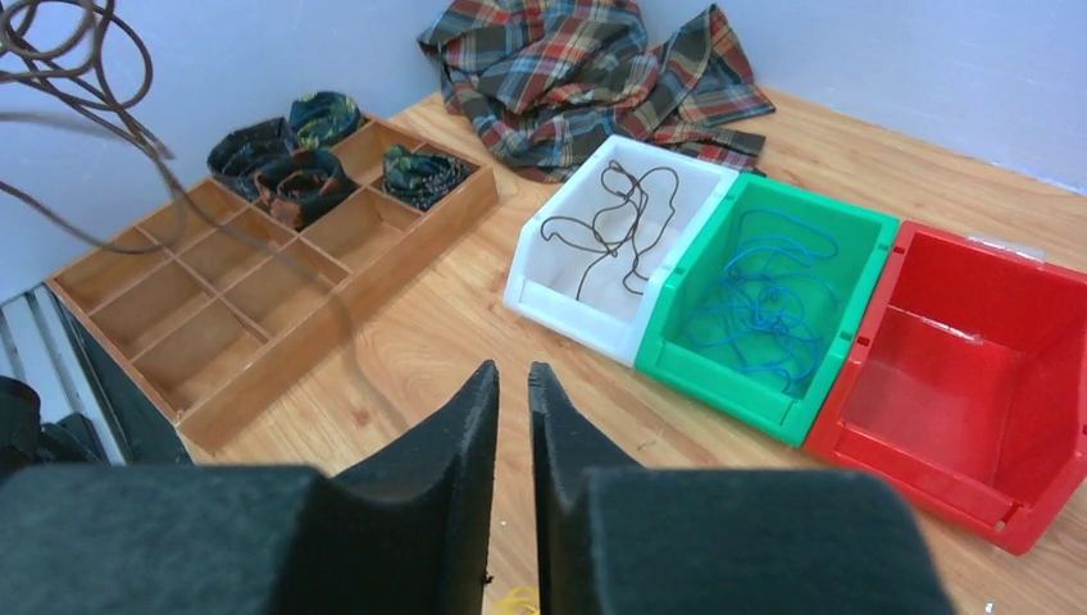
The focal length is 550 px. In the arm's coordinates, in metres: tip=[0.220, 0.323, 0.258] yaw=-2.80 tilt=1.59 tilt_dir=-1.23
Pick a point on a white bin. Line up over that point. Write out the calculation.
White bin: pixel (601, 319)
Spot straight below the gripper: (569, 602)
Offset right in the picture ≈ 0.031 m
Offset up in the picture ≈ 0.180 m
Picture right, in the arm's axes = (cos(yaw), sin(yaw)) = (cos(-2.80), sin(-2.80)) = (-0.942, -0.335)
Picture up, in the arm's axes = (-sin(yaw), cos(yaw)) = (0.335, -0.942)
Move = offset right * picture right + offset up * picture up = 0.031 * (-0.942, -0.335) + 0.180 * (0.335, -0.942) = (0.031, -0.180) m
Goal = tip + move = (0.220, 0.323) + (0.031, -0.180) = (0.251, 0.143) m
Distance to move = sqrt(0.031^2 + (-0.180)^2) = 0.183 m
Lined up to begin with (within 0.02 m)? 0.183 >= 0.02, so no
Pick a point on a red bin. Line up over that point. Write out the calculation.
Red bin: pixel (953, 415)
Spot straight below the gripper: (569, 602)
Offset right in the picture ≈ 0.269 m
Offset up in the picture ≈ 0.110 m
Picture right, in the arm's axes = (cos(yaw), sin(yaw)) = (cos(-2.80), sin(-2.80)) = (-0.942, -0.335)
Picture up, in the arm's axes = (-sin(yaw), cos(yaw)) = (0.335, -0.942)
Move = offset right * picture right + offset up * picture up = 0.269 * (-0.942, -0.335) + 0.110 * (0.335, -0.942) = (-0.217, -0.194) m
Goal = tip + move = (0.220, 0.323) + (-0.217, -0.194) = (0.003, 0.129) m
Distance to move = sqrt((-0.217)^2 + (-0.194)^2) = 0.291 m
Lined up to begin with (within 0.02 m)? 0.291 >= 0.02, so no
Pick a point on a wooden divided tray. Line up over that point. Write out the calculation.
Wooden divided tray: pixel (209, 317)
Spot straight below the gripper: (569, 602)
Offset right in the picture ≈ -0.298 m
Offset up in the picture ≈ 0.214 m
Picture right, in the arm's axes = (cos(yaw), sin(yaw)) = (cos(-2.80), sin(-2.80)) = (-0.942, -0.335)
Picture up, in the arm's axes = (-sin(yaw), cos(yaw)) = (0.335, -0.942)
Move = offset right * picture right + offset up * picture up = -0.298 * (-0.942, -0.335) + 0.214 * (0.335, -0.942) = (0.352, -0.102) m
Goal = tip + move = (0.220, 0.323) + (0.352, -0.102) = (0.572, 0.221) m
Distance to move = sqrt(0.352^2 + (-0.102)^2) = 0.366 m
Lined up to begin with (within 0.02 m)? 0.366 >= 0.02, so no
